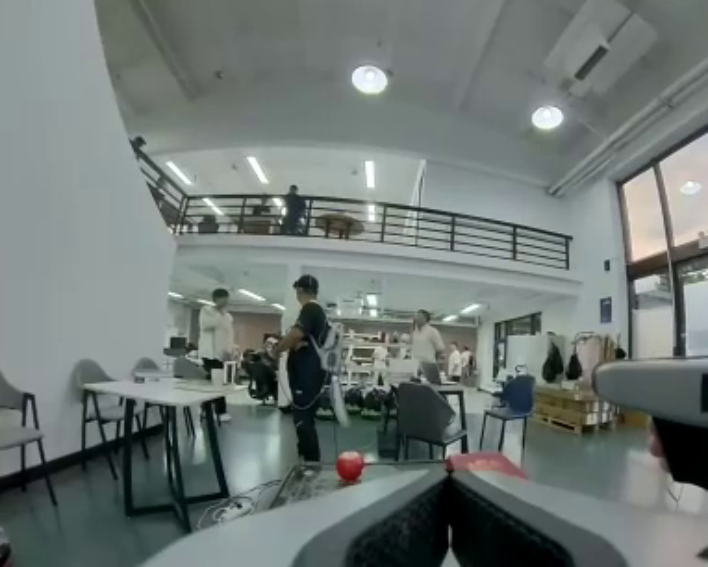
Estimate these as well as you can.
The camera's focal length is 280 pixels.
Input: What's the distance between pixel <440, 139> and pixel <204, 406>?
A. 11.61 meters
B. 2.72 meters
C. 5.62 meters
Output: C
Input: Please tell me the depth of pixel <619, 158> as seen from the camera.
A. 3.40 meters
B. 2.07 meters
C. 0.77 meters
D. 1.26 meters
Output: A
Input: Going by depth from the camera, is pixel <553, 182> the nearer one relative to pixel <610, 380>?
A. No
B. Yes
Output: A
